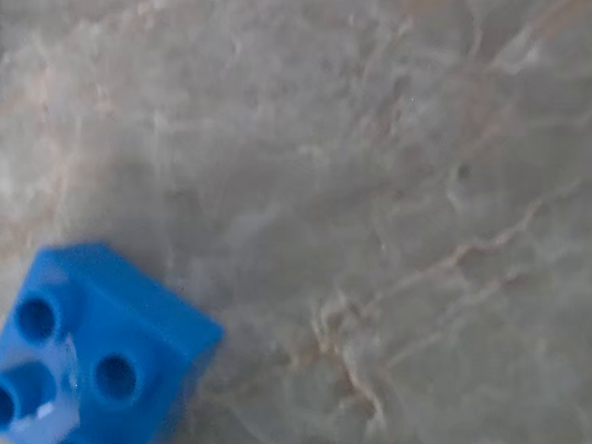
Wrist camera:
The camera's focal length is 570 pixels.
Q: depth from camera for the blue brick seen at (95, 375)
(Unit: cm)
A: Maybe 8.6cm.
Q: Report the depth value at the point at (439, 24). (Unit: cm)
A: The camera is 9.8cm from the point at (439, 24).
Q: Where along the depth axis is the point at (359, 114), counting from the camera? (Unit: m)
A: Depth: 0.101m.
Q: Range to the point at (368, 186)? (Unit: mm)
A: Roughly 101mm.
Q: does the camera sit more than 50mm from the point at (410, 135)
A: Yes.
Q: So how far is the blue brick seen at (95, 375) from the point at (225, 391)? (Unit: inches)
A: About 1.1in, straight-line.
